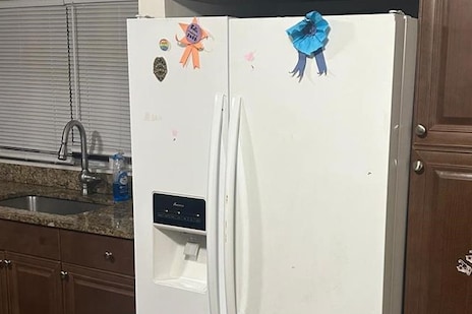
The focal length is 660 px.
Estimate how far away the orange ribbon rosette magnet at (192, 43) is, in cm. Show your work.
Endpoints: (196, 18), (184, 67)
True size ≈ 16.4 cm
Apparent size = √((196 - 184)² + (67 - 18)²) = 50 px
Depth = focal length × true size / apparent size = 660 × 16.4 / 50 = 216.5 cm
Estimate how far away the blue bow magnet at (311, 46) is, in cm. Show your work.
Endpoints: (301, 19), (301, 80)
True size ≈ 18.2 cm
Apparent size = 80 - 19 = 61 px
Depth = focal length × true size / apparent size = 660 × 18.2 / 61 = 196.9 cm
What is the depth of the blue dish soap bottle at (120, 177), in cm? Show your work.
Endpoints: (119, 153), (122, 202)
True size ≈ 24.9 cm
Apparent size = √((122 - 119)² + (202 - 153)²) = 49 px
Depth = focal length × true size / apparent size = 660 × 24.9 / 49 = 335.4 cm
